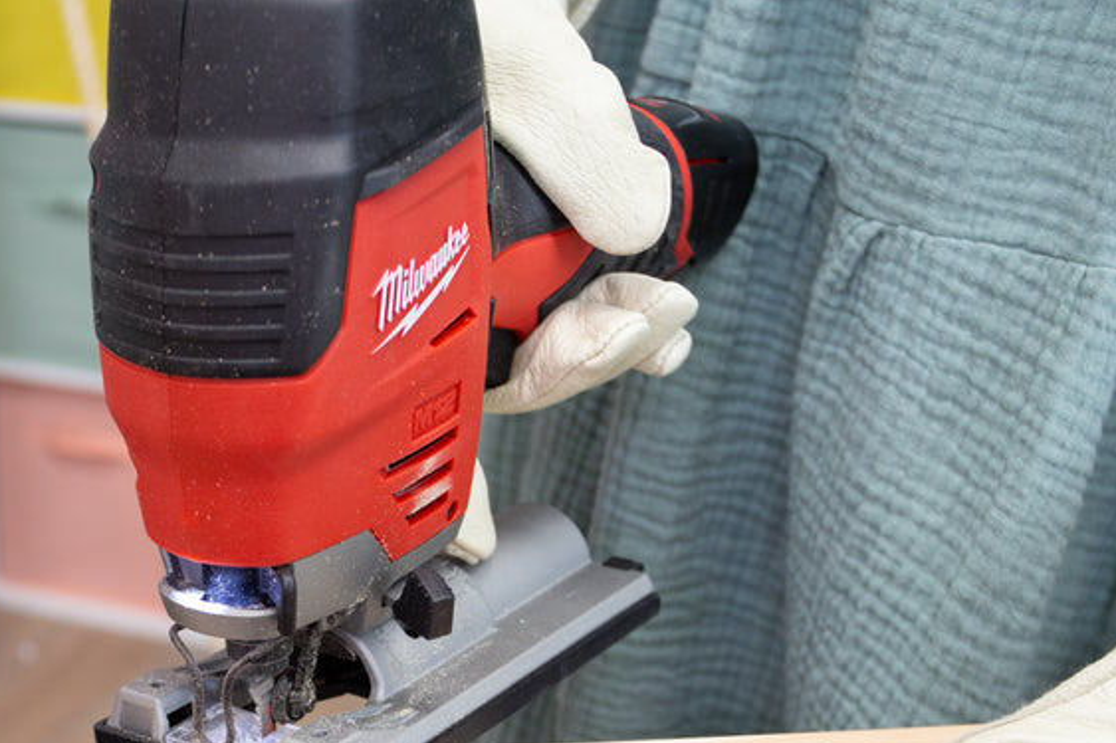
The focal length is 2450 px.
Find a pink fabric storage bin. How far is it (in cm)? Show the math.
Position in the image: (68, 498)
Opposite edges: (12, 381), (115, 607)
Size in the image = √((115 − 12)² + (607 − 381)²) = 248 px
Physical size ≈ 23.8 cm
Depth = focal length × physical size / size in the image = 2450 × 23.8 / 248 = 235.1 cm
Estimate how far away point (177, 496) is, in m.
0.848
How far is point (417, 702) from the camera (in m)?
0.917
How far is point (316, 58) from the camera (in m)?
0.799
